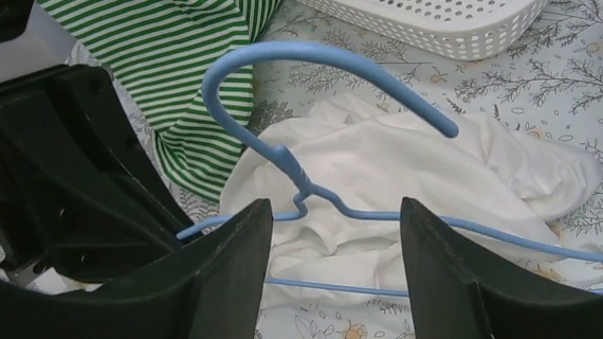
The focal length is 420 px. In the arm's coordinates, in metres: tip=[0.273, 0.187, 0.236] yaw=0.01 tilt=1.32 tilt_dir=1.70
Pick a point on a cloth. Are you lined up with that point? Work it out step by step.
Cloth: at (509, 181)
Going straight down, the gripper lands at: (449, 283)
Error right in the picture ≈ 0.057 m
Error up in the picture ≈ 0.065 m
Picture right, in the arm's axes = (cos(yaw), sin(yaw)) = (cos(0.01), sin(0.01)) = (1.000, 0.010)
Picture up, in the arm's axes = (-sin(yaw), cos(yaw)) = (-0.010, 1.000)
Move = error right × picture right + error up × picture up = 0.057 × (1.000, 0.010) + 0.065 × (-0.010, 1.000) = (0.056, 0.066) m
Goal = tip + move = (0.273, 0.187) + (0.056, 0.066) = (0.329, 0.253) m
Distance to move = √(0.056² + 0.066²) = 0.087 m
Lined up (within 0.02 m)? 0.087 ≥ 0.02, so no
